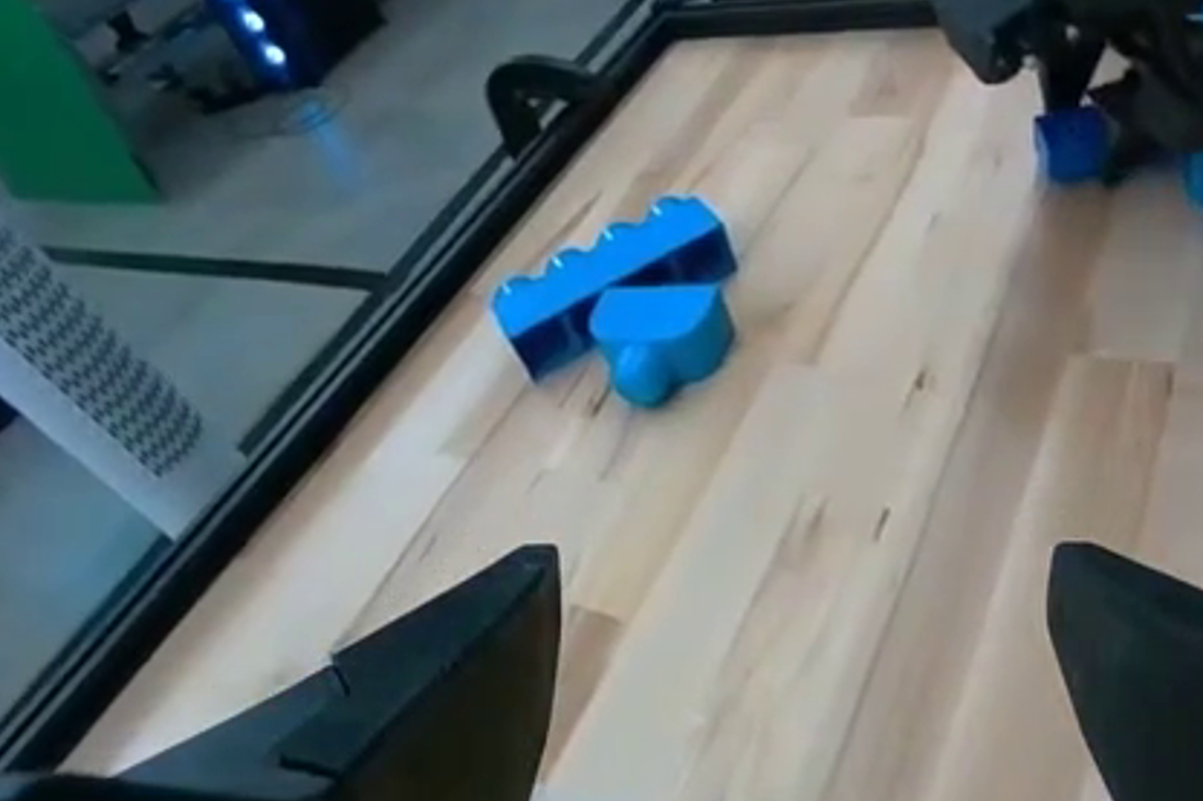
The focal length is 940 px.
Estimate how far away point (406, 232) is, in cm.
237.7
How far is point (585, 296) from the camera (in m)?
0.479
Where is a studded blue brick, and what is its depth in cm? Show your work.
Position in the image: (1071, 131)
Endpoints: (1065, 112), (1081, 180)
Size in pixels = sqrt((1081 - 1065)^2 + (180 - 112)^2) = 70 px
Actual size: about 3.5 cm
Distance = focal length * actual size / size in pixels = 940 * 3.5 / 70 = 47.0 cm
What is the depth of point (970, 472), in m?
0.380
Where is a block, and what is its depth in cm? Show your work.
Position in the image: (660, 250)
Endpoints: (506, 338), (720, 223)
Size in pixels = sqrt((720 - 506)^2 + (338 - 223)^2) = 243 px
Actual size: about 12.6 cm
Distance = focal length * actual size / size in pixels = 940 * 12.6 / 243 = 48.7 cm
